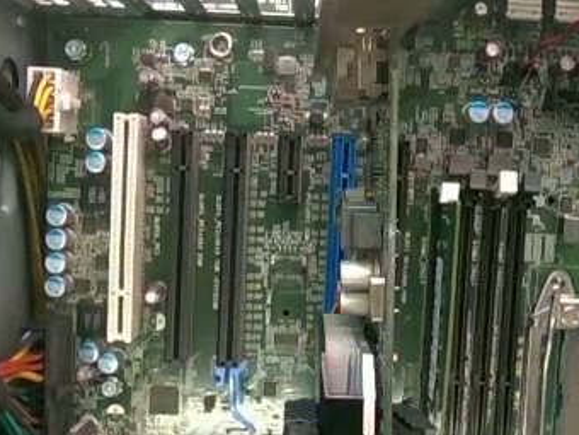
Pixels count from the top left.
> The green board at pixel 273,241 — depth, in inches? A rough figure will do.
10 in
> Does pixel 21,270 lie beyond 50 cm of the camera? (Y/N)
N
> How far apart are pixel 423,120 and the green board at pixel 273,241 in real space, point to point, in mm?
75 mm
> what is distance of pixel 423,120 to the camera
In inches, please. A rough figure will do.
10 in
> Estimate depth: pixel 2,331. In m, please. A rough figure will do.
0.25 m
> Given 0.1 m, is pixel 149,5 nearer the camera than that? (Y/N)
N
